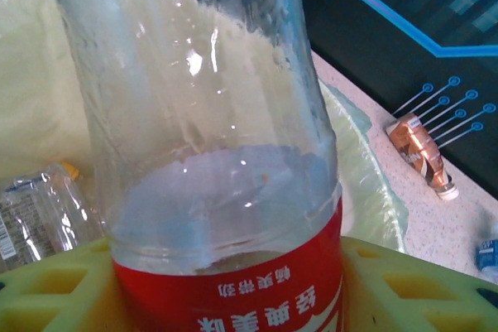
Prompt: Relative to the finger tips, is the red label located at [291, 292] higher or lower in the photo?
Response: Lower.

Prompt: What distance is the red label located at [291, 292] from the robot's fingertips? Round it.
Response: 3 centimetres.

